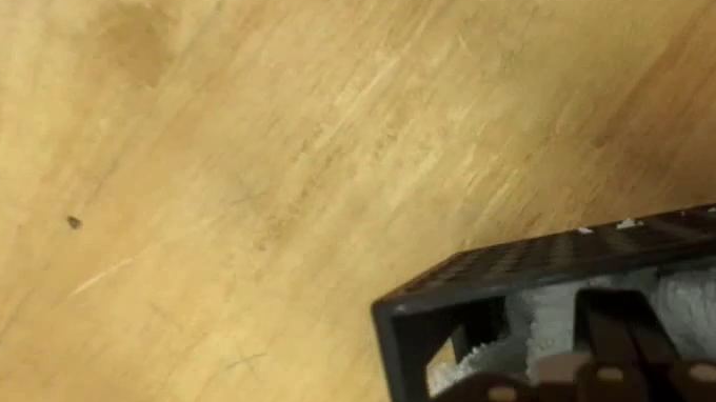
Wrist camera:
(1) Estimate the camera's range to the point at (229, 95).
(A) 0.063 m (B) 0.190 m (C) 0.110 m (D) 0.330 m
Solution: D
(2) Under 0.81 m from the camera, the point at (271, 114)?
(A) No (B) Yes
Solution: B
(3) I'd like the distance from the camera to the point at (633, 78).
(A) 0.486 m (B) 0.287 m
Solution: B
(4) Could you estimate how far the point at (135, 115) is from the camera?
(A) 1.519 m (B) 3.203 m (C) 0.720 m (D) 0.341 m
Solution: D
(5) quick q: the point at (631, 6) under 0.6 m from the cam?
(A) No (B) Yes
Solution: B
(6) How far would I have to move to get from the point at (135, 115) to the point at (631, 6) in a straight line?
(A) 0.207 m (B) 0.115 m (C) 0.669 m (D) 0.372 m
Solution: A
